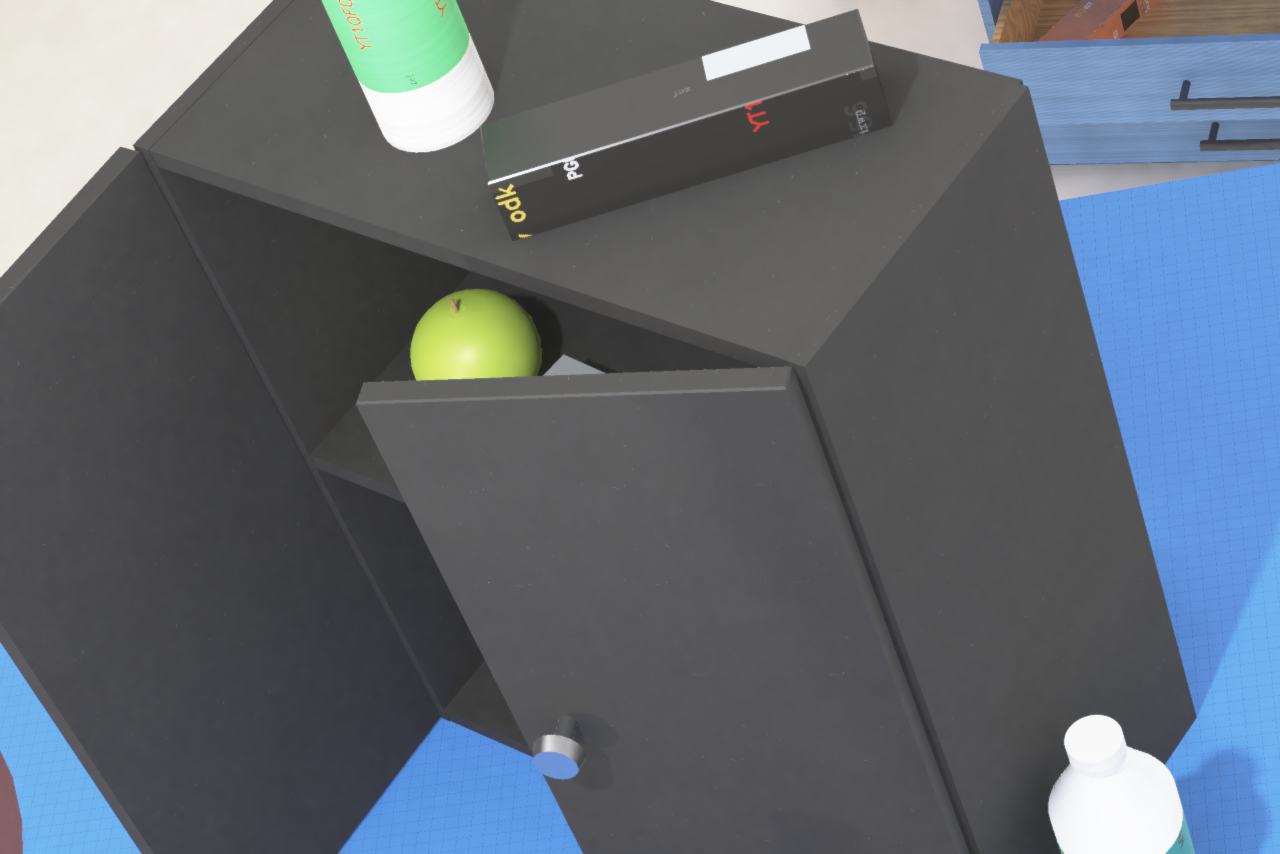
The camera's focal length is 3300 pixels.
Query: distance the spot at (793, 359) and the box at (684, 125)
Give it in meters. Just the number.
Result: 0.14
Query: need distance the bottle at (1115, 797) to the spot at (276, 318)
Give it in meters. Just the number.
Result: 0.53
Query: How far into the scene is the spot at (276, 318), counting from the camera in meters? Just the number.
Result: 1.82
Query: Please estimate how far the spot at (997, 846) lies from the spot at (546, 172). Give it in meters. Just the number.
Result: 0.45
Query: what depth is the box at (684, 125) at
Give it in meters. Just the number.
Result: 1.54
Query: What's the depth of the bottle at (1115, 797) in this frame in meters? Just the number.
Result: 1.69
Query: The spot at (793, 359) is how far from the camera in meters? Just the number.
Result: 1.47
